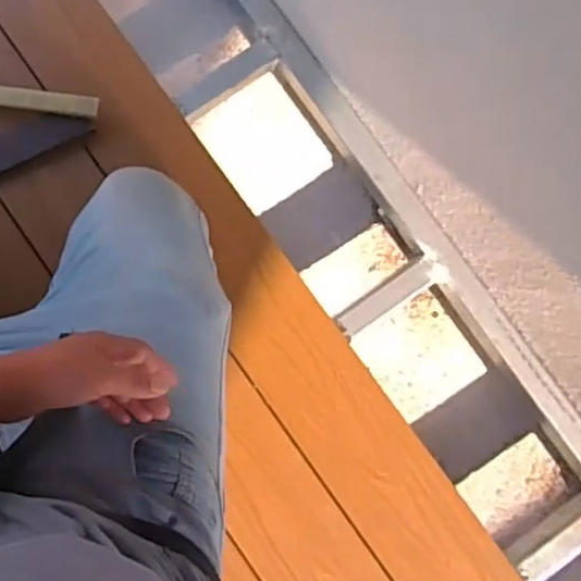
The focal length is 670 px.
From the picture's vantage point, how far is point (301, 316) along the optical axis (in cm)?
94.5

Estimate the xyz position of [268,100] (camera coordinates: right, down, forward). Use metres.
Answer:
(-0.042, -0.311, 1.089)

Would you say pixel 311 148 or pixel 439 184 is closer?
pixel 439 184

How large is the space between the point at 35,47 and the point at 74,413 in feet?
1.919

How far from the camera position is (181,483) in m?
0.581

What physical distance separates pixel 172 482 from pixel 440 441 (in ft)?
2.022

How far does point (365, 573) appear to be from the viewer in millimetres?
936

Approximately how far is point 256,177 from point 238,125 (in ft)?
0.304

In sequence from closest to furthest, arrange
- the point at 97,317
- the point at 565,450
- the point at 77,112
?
the point at 97,317 < the point at 77,112 < the point at 565,450

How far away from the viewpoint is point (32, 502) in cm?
44.6

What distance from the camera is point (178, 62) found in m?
1.025

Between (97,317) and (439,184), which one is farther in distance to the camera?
(439,184)

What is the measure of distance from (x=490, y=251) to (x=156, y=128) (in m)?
0.480

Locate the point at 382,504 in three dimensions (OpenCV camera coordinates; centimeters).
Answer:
(10.9, 27.9, 94.5)

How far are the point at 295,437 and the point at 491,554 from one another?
293mm

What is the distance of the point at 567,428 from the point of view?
103.3cm

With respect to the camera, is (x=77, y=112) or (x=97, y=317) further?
(x=77, y=112)

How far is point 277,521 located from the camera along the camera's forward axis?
0.916 meters

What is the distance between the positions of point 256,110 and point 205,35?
0.479ft

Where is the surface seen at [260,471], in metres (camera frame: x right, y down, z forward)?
(-0.048, 0.240, 0.918)

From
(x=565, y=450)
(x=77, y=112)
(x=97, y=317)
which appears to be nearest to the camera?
(x=97, y=317)

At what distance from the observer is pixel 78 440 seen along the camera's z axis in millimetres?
560

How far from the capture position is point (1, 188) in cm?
86.5
